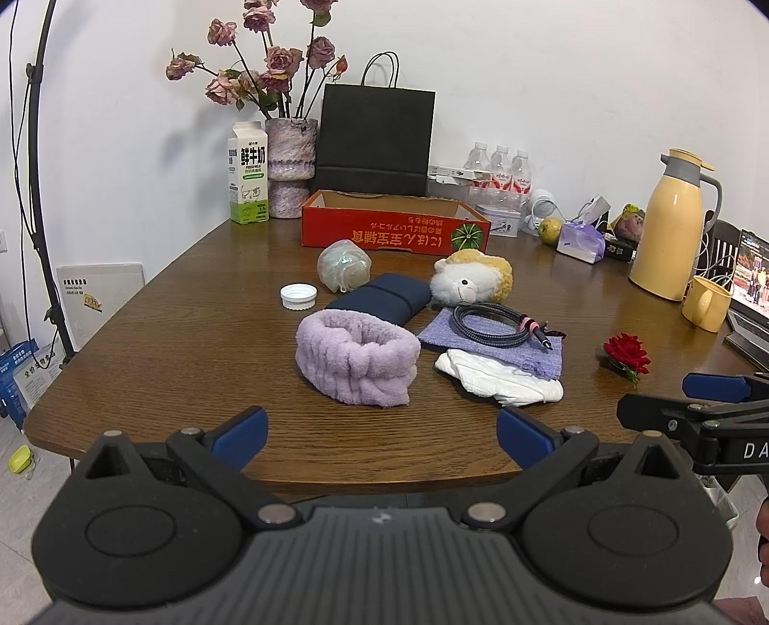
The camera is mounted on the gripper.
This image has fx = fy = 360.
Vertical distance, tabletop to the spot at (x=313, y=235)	0.023 m
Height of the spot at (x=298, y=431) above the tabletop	0.000 m
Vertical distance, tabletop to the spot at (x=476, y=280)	0.045 m
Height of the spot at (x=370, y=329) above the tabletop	0.048 m
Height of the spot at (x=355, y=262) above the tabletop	0.047 m
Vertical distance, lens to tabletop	0.186 m
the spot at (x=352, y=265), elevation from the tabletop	0.044 m
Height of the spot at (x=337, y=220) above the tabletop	0.052 m
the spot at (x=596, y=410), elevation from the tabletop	0.000 m
